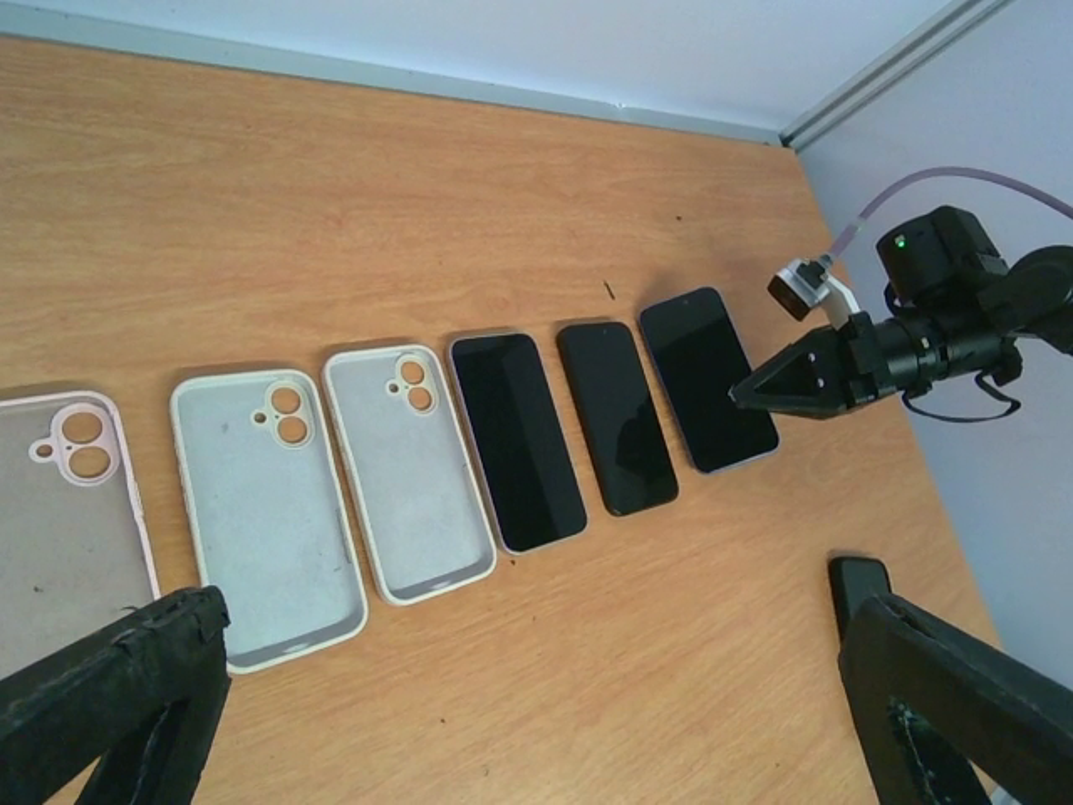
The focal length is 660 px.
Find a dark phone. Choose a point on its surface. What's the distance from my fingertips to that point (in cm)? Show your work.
Where the fingertips would meet: pixel (535, 630), depth: about 9.5 cm
Dark phone: pixel (533, 493), depth: about 43.3 cm
Ahead = object depth - fingertip depth = 43.3 - 9.5 = 33.8 cm
Right of the fingertips: about 0.1 cm
Down from the fingertips: about 3.0 cm
Straight-line distance = sqrt(ahead^2 + right^2 + down^2) = sqrt(33.8^2 + 0.1^2 + 3.0^2) = 33.9 cm
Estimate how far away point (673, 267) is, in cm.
59.7
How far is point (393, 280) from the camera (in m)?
0.436
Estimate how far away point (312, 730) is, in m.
0.327
